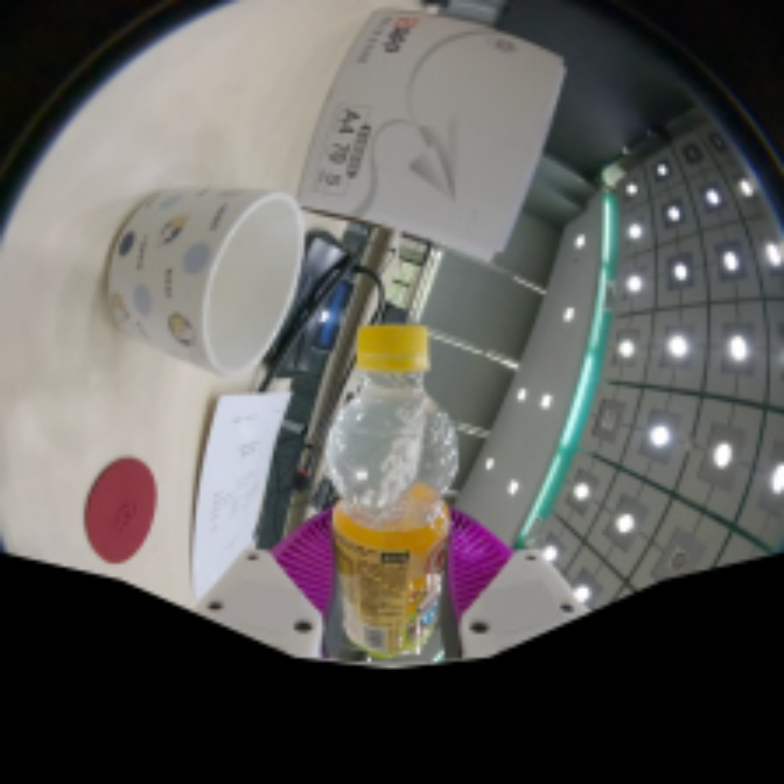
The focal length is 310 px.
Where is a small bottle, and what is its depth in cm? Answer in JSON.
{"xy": [390, 453], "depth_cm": 9.9}
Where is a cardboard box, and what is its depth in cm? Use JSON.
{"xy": [421, 152], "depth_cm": 22.3}
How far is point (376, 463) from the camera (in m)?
0.099
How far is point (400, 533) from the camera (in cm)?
10.2
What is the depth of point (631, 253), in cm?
233.2
